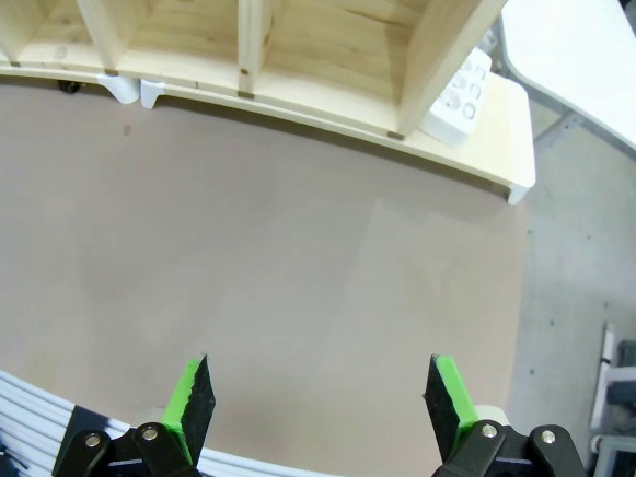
Operator: The surface at (x=293, y=220) and the surface at (x=547, y=290): how much farther off is the second one (centimetres)? Round it. Number only.
Robot: 105
Operator: Judging by depth only, is the surface at (x=588, y=160) nearer to the viewer than the surface at (x=285, y=209)?
Robot: no
Operator: How far back from the lens is the white power strip at (x=459, y=94) (centimetres)? Round it. Number only.
Robot: 48
Operator: In this picture, how far from the camera is the surface at (x=216, y=121) (centimetres)? Round it. Number only.
Robot: 51
Operator: depth from camera for the surface at (x=49, y=37)
(Unit: centimetres) Round it. Number only.
Robot: 44
Operator: depth from camera for the surface at (x=516, y=178)
(Unit: centimetres) Round it. Number only.
Robot: 50
Operator: From the surface at (x=293, y=220), how far is the white power strip at (x=459, y=94) (centimetres)? Round it. Number only.
Robot: 27
Operator: What's the spatial distance between the surface at (x=516, y=178) and the surface at (x=547, y=290) (centimetres)? Round it. Number only.
Robot: 131
